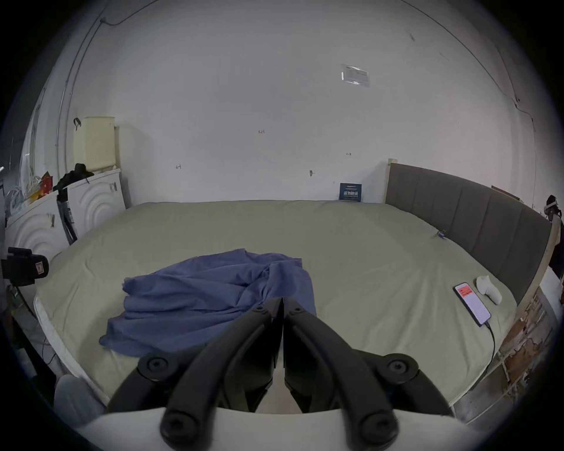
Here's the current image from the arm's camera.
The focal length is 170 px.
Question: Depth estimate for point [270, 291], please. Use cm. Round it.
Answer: It's roughly 28 centimetres from the lens.

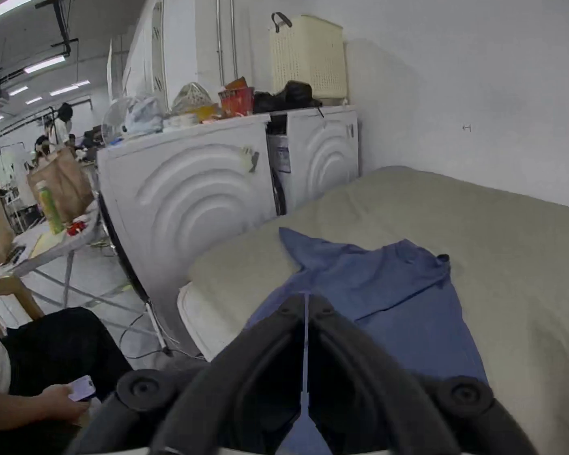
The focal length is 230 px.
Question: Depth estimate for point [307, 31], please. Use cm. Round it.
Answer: It's roughly 81 centimetres from the lens.

